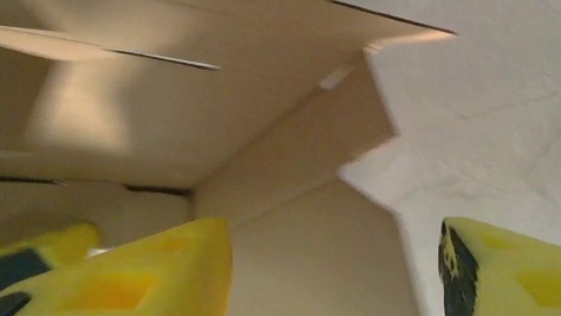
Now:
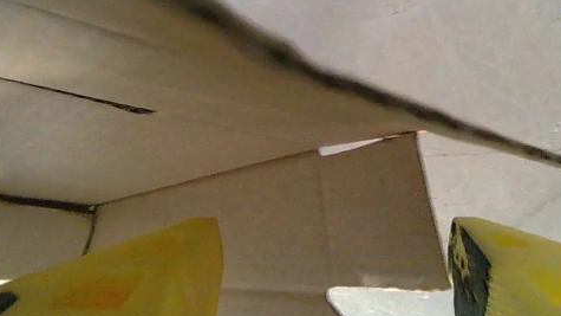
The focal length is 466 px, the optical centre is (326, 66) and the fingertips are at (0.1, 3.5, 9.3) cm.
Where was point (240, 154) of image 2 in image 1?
[275, 101]
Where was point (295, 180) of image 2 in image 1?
[312, 115]
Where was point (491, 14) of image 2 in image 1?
out of view
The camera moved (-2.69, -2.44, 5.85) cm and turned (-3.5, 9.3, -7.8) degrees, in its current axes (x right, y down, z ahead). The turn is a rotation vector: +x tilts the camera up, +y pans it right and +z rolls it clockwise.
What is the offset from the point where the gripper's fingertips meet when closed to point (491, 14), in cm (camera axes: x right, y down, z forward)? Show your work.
Match in image 1: out of view, so can't triangulate
Depth by eye ≈ 21.7 cm
Right of the camera = (x - centre x) × depth / focal length = (491 - 326) × 21.7 / 466 = 7.7 cm
Down from the camera = (y - centre y) × depth / focal length = (14 - 66) × 21.7 / 466 = -2.4 cm
Offset = (right, down, depth) - fingertips = (7.7, -2.4, 21.7) - (0.1, 3.5, 9.3) = (7.6, -5.9, 12.4) cm
Between the fingers? no
